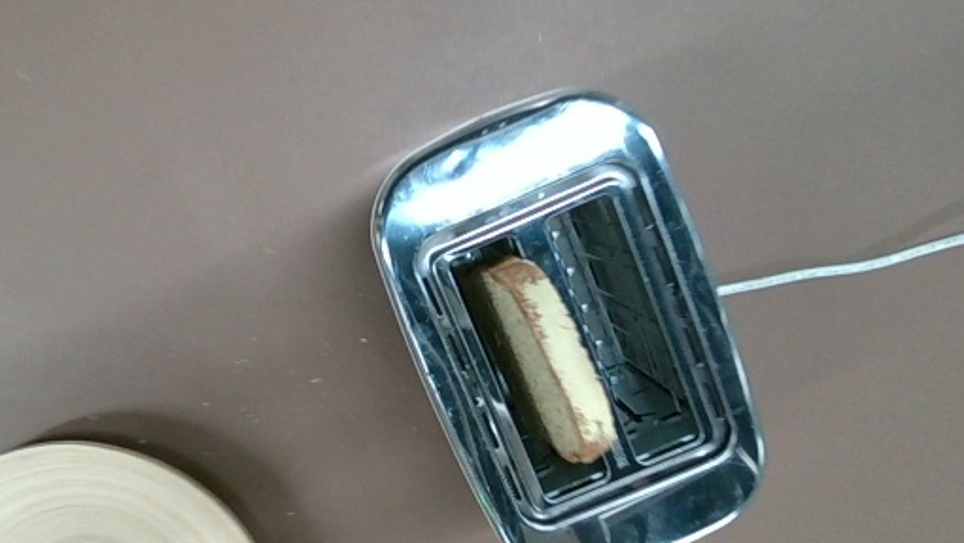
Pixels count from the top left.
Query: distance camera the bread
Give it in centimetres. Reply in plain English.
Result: Somewhere near 36.2 centimetres.
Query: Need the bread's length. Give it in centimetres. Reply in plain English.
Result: Looks like 11.0 centimetres.
